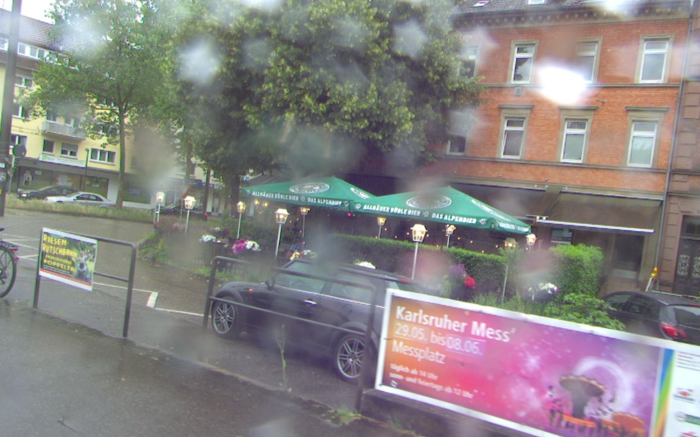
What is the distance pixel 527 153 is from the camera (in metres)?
25.0

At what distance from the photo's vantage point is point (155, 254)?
60.7ft

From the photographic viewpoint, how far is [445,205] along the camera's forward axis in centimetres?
1416

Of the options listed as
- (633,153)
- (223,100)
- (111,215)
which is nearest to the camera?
(223,100)

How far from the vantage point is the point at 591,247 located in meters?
18.7

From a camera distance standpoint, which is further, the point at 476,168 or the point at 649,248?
the point at 476,168

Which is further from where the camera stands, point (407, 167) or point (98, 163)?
point (98, 163)

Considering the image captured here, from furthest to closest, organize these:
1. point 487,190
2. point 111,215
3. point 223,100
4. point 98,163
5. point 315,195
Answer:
point 98,163, point 111,215, point 487,190, point 223,100, point 315,195

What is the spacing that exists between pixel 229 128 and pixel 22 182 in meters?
38.4

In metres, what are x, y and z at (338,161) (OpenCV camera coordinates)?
(-0.52, -2.69, 26.83)

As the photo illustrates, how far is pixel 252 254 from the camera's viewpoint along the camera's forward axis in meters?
15.5

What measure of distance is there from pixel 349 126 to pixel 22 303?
12580 mm

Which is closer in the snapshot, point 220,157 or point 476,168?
point 220,157

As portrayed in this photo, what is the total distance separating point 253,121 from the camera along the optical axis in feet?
62.7

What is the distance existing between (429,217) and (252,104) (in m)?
9.84

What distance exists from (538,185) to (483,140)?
3441mm

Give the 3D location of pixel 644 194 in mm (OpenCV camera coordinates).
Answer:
(12366, -984, 22218)

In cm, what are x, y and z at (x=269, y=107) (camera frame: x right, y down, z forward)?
(-277, -372, 1938)

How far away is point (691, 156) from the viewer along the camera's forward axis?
837 inches

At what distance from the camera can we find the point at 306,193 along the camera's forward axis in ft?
53.6

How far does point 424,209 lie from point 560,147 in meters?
13.2

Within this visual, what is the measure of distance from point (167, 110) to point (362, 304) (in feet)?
71.5

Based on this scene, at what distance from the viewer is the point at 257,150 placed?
72.2 ft
